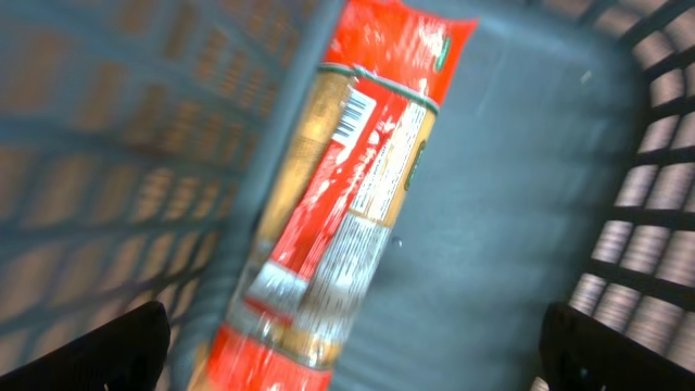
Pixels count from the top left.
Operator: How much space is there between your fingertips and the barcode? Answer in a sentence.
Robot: Distance is 149 mm.
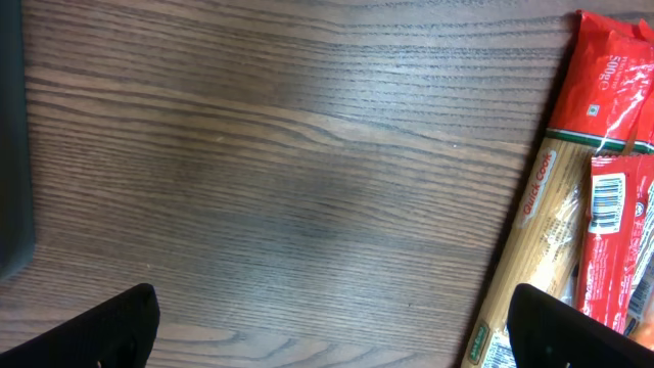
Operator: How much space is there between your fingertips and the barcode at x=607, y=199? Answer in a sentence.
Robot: Distance is 171 mm.
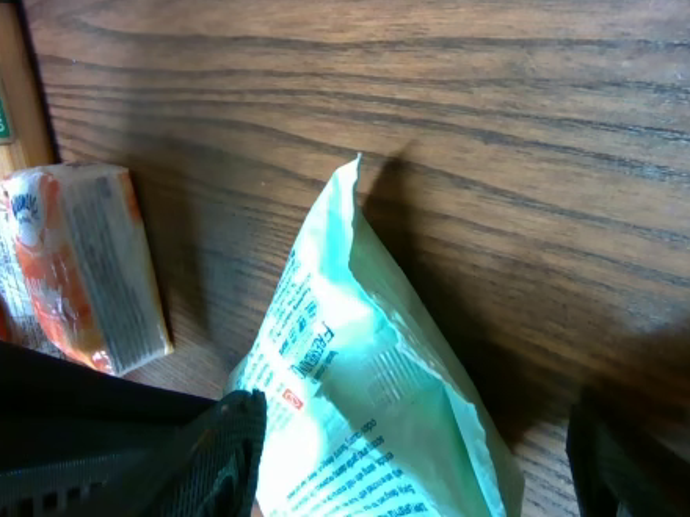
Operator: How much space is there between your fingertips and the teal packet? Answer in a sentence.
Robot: Distance is 8 mm.
